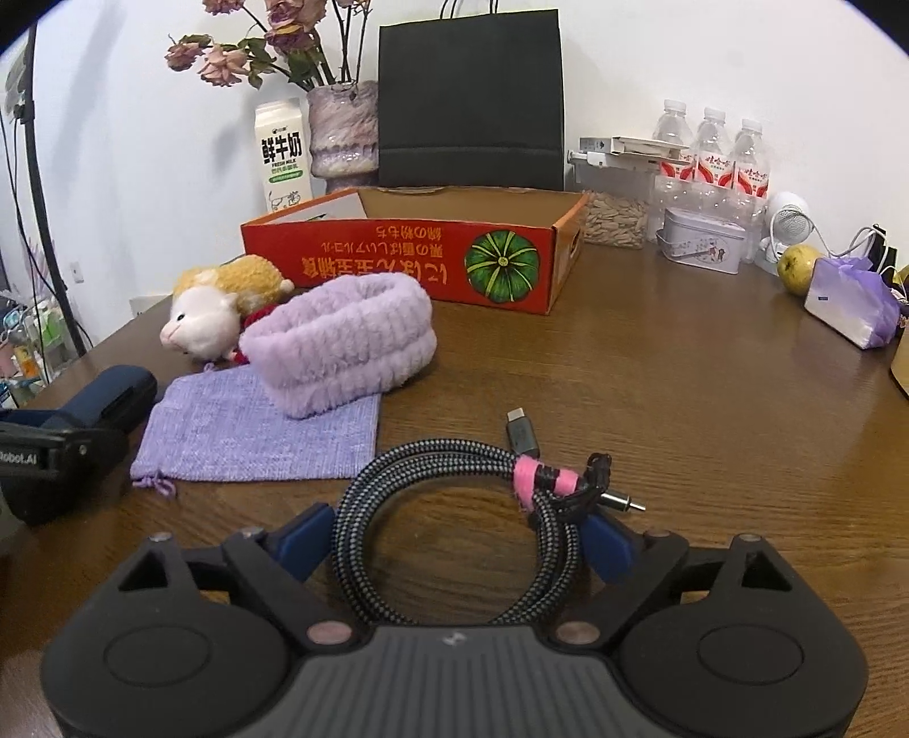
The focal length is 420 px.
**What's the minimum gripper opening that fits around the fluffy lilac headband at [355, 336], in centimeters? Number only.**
6.4

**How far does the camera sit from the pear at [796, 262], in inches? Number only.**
14.4

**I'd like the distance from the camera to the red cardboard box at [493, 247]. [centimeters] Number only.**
29.6

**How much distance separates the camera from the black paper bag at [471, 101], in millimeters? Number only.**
434

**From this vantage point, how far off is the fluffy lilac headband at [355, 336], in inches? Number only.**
7.9

